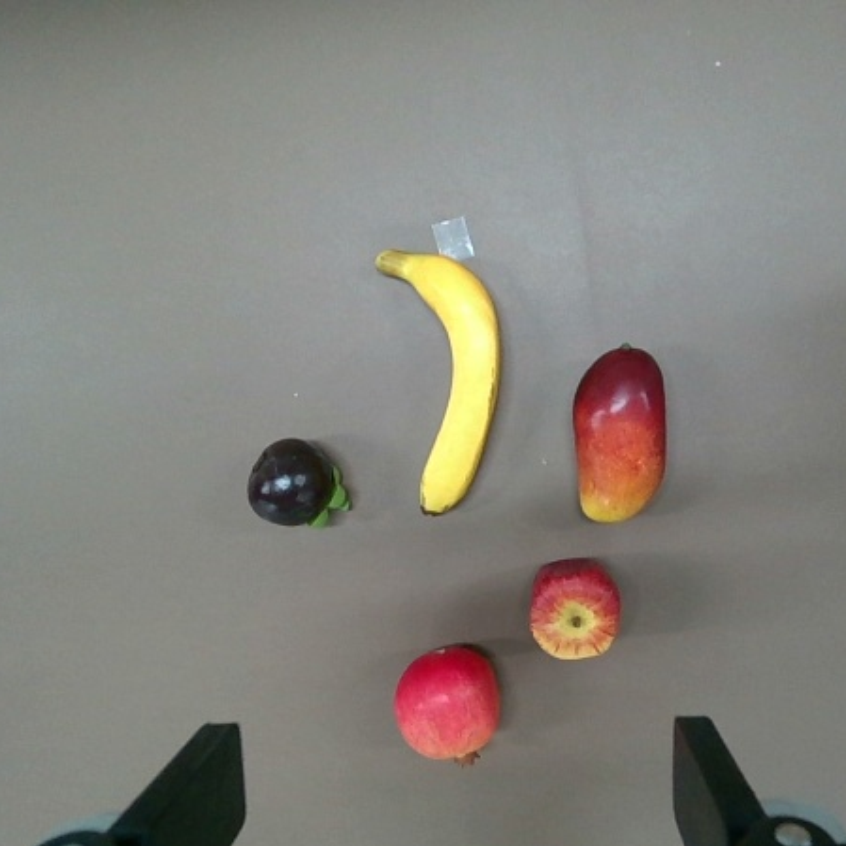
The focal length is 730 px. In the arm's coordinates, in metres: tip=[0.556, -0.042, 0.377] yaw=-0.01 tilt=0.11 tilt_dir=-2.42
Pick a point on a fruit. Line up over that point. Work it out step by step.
Fruit: at (618, 396)
Spot straight below the gripper: (538, 459)
Gap right in the image ≈ 0.056 m
Gap up in the image ≈ 0.050 m
Image right, in the arm's axes = (cos(yaw), sin(yaw)) = (cos(-0.01), sin(-0.01)) = (1.000, -0.010)
Image up, in the arm's axes = (-sin(yaw), cos(yaw)) = (0.010, 1.000)
Move = gap right · image right + gap up · image up = 0.056 · (1.000, -0.010) + 0.050 · (0.010, 1.000) = (0.057, 0.049) m
Target = tip + move = (0.556, -0.042) + (0.057, 0.049) = (0.613, 0.007) m
Length of the move = √(0.057² + 0.049²) = 0.075 m
Lined up already (within 0.02 m)? 0.075 ≥ 0.02, so no
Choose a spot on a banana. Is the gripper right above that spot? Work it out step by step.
Banana: at (458, 300)
Spot straight below the gripper: (538, 459)
Gap right in the image ≈ -0.051 m
Gap up in the image ≈ 0.114 m
Image right, in the arm's axes = (cos(yaw), sin(yaw)) = (cos(-0.01), sin(-0.01)) = (1.000, -0.010)
Image up, in the arm's axes = (-sin(yaw), cos(yaw)) = (0.010, 1.000)
Move = gap right · image right + gap up · image up = -0.051 · (1.000, -0.010) + 0.114 · (0.010, 1.000) = (-0.050, 0.115) m
Target = tip + move = (0.556, -0.042) + (-0.050, 0.115) = (0.506, 0.073) m
Length of the move = √((-0.050)² + 0.115²) = 0.125 m
Lined up (within 0.02 m)? 0.125 ≥ 0.02, so no
